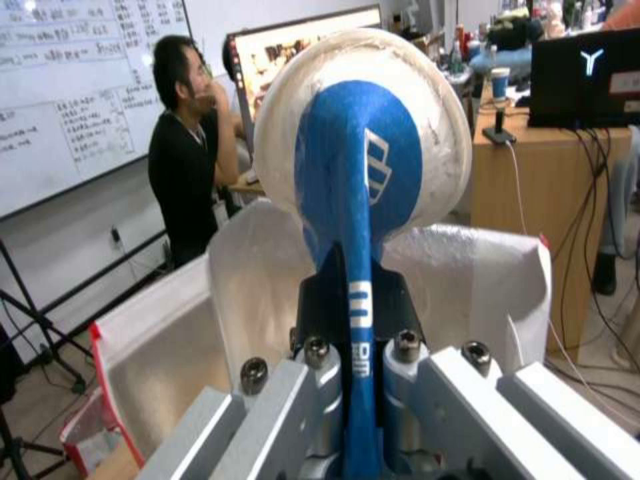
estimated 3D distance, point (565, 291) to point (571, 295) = 0.02 m
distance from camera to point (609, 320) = 1.55 m
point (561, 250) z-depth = 1.25 m
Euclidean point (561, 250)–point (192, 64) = 1.64 m
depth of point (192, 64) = 1.44 m
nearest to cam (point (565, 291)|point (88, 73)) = Point (565, 291)
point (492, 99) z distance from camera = 1.73 m
